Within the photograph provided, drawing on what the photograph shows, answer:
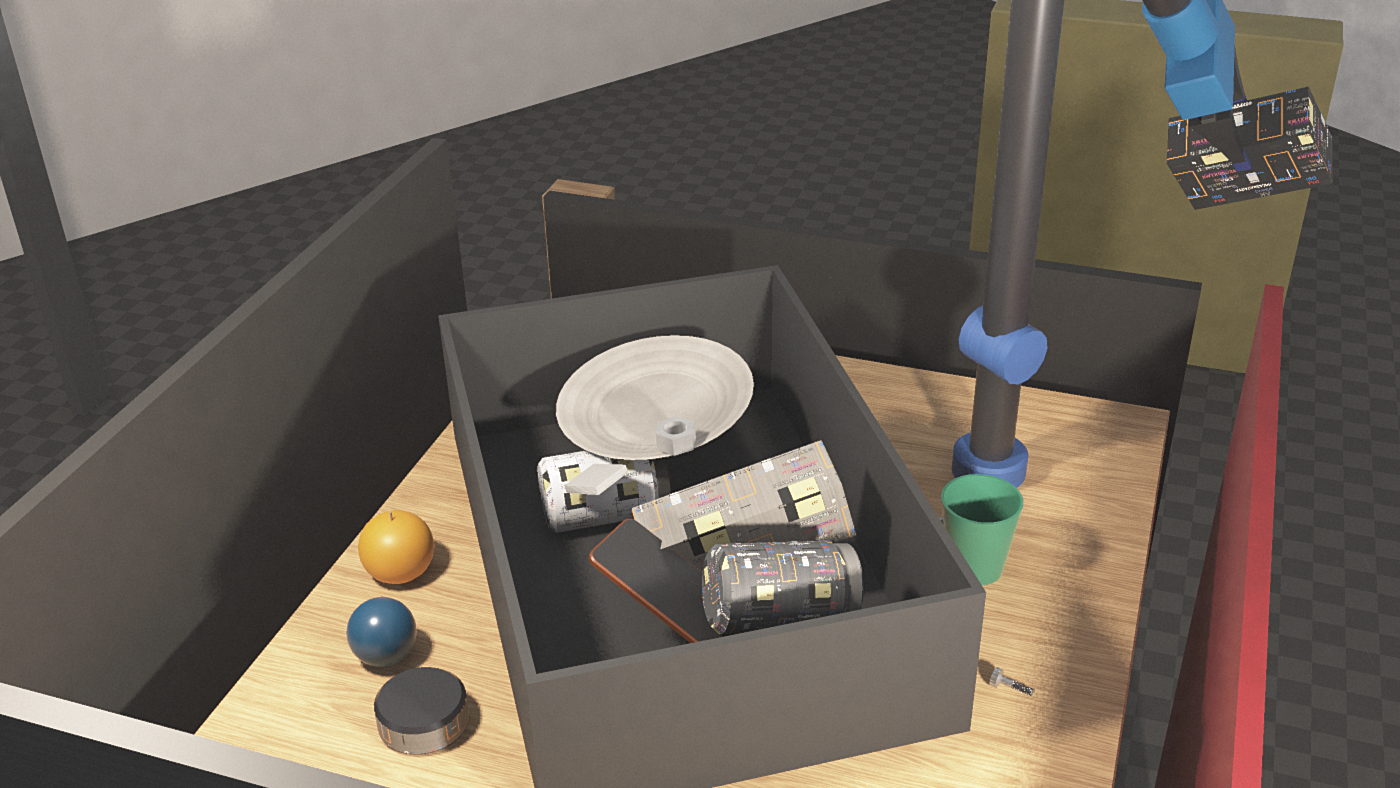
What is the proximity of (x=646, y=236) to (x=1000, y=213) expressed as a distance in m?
0.598

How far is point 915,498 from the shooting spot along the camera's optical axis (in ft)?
4.642

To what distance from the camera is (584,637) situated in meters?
1.507

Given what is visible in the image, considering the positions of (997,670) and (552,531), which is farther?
(552,531)

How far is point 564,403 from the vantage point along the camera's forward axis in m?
1.678

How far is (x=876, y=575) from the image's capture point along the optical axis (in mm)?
1572

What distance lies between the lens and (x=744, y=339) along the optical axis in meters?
1.819

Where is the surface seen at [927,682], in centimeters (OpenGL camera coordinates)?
(20.2, -25.7, -134.7)

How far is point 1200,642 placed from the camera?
1.730 m

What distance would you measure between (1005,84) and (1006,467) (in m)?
0.441

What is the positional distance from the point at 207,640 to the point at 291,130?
106.33 inches

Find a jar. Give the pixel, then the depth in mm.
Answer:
[608,502], 1606 mm

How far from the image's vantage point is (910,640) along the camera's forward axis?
131.2 centimetres

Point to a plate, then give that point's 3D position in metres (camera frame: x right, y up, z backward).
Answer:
(651, 393), at (-0.054, 0.001, -1.697)

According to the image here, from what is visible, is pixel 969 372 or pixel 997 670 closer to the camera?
pixel 997 670

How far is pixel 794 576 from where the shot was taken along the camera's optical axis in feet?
4.459

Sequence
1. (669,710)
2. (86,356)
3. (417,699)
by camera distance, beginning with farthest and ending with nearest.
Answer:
(86,356) → (417,699) → (669,710)

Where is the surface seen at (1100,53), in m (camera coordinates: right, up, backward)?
(0.788, 0.670, -2.977)

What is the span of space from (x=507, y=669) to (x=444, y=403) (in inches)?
27.02
